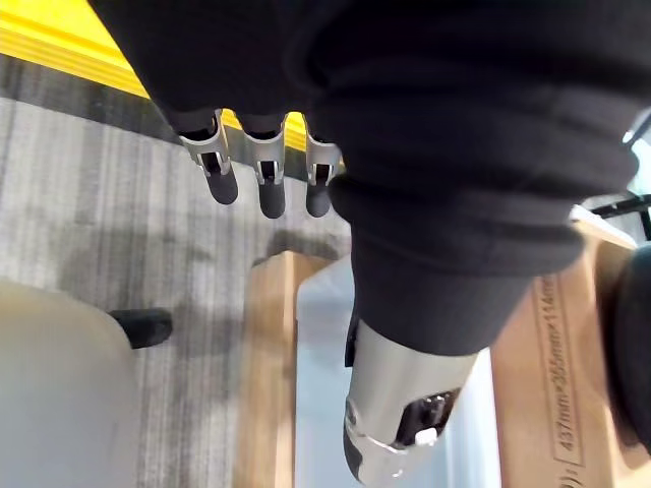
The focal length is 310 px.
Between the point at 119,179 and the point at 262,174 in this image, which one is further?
the point at 119,179

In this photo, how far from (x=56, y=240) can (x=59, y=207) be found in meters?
0.054

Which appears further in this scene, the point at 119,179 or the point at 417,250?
the point at 119,179

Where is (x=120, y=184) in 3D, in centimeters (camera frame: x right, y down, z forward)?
(-37.3, -12.4, 54.3)

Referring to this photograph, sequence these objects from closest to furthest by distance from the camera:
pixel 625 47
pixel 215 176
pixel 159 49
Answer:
pixel 625 47, pixel 159 49, pixel 215 176

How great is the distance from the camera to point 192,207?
1.948ft

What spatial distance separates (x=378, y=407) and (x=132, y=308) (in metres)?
0.555

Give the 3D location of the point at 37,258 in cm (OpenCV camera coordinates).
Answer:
(-45.4, 0.6, 47.2)

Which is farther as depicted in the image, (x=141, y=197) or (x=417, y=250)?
(x=141, y=197)

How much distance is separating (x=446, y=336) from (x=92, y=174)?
64.7 cm

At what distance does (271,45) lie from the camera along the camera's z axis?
0.061m

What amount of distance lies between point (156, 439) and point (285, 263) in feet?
1.177

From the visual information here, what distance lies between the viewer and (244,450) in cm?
55.8

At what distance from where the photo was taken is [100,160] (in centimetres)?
53.4

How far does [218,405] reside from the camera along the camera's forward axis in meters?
0.560

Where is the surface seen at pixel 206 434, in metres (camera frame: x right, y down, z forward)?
(-0.220, 0.317, 0.543)

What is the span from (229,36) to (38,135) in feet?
2.124

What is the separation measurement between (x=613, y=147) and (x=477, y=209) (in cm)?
2.6

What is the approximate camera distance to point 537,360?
0.203m

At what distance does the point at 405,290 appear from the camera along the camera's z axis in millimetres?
70

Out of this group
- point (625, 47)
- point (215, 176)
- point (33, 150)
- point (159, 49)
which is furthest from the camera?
point (33, 150)

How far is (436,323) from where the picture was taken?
0.071 meters

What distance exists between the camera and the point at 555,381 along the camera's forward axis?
19.3 centimetres
